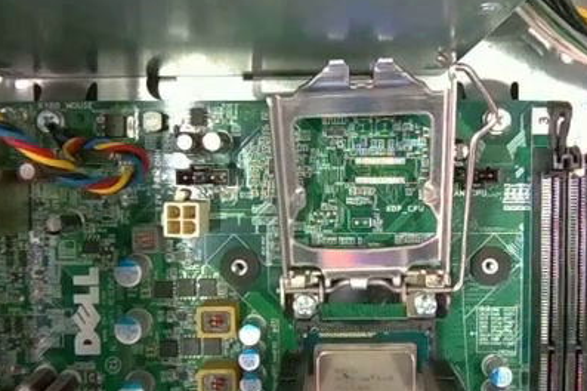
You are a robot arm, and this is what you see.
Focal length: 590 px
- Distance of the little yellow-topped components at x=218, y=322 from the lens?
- Around 172mm.
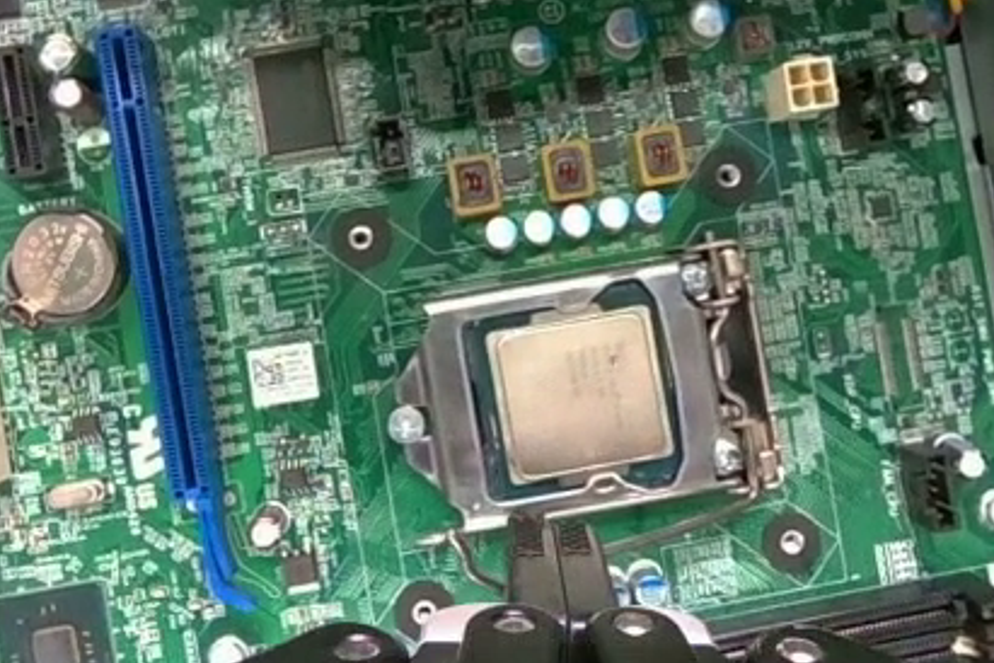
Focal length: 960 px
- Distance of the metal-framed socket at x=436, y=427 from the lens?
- Around 192mm.
